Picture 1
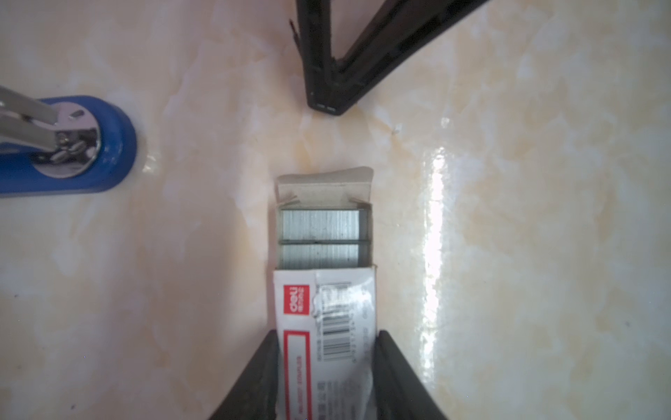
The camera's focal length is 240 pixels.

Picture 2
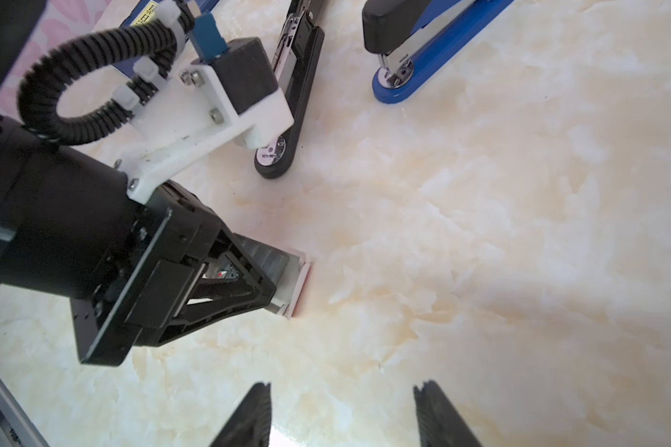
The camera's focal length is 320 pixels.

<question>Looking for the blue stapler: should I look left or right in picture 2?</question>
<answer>right</answer>
